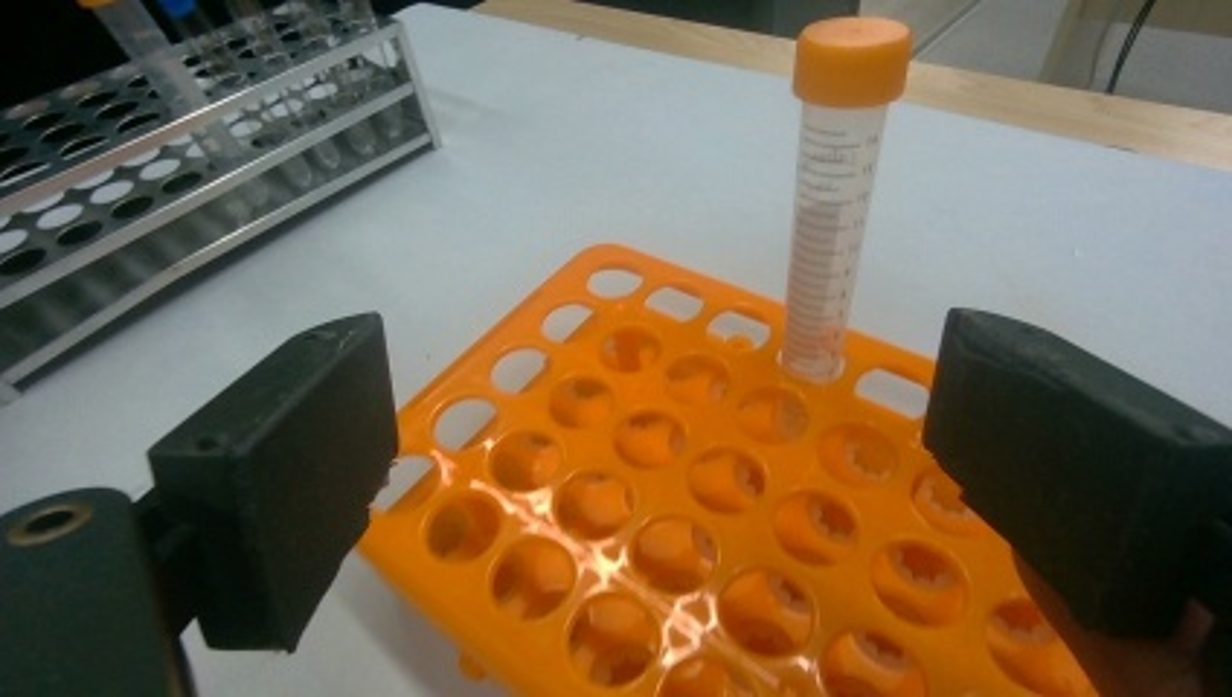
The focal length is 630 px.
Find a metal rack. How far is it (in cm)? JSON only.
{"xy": [129, 207], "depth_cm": 28.9}
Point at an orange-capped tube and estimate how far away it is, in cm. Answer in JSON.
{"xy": [852, 50], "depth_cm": 11.4}
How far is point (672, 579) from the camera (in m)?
0.136
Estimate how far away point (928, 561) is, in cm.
13.2
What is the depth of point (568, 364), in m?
0.181
